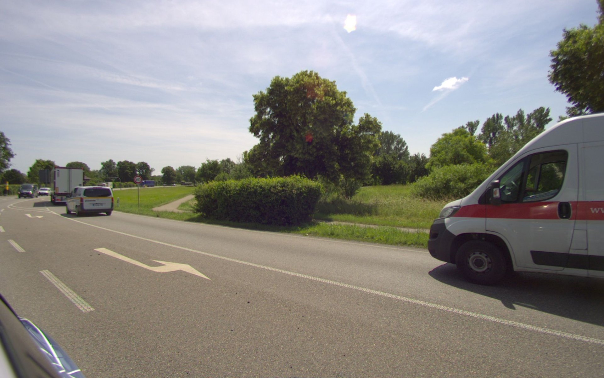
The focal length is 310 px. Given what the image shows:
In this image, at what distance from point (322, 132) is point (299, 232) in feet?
24.3

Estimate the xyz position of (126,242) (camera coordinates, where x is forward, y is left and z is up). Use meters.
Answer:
(9.40, 5.12, -1.58)

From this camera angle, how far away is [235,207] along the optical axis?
48.4 feet

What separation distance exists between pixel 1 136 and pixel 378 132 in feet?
247

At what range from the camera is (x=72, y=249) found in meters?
8.23

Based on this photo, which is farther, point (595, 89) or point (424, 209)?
point (424, 209)

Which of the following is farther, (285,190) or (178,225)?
(178,225)

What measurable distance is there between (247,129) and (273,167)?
3840 mm

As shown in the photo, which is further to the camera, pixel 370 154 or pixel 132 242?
pixel 370 154

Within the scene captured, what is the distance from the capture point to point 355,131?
19.0 m

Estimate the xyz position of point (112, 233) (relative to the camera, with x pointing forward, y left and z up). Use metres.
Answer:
(11.48, 6.77, -1.63)

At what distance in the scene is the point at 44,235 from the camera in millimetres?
10959

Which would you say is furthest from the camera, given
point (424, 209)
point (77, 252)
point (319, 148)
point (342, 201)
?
point (319, 148)

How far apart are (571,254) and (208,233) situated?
10.1 meters

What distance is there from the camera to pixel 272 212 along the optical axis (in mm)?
12999

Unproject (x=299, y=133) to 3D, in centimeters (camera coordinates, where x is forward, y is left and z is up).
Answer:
(1974, -14, 331)

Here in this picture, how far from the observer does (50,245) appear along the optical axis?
29.5 ft

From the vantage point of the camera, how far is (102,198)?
1888 centimetres

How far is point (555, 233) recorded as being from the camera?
425 centimetres

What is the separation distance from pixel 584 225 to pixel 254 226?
10707 millimetres

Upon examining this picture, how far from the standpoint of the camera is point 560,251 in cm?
414

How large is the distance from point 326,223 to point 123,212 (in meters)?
17.8

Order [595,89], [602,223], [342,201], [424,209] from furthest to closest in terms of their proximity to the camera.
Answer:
[342,201], [424,209], [595,89], [602,223]
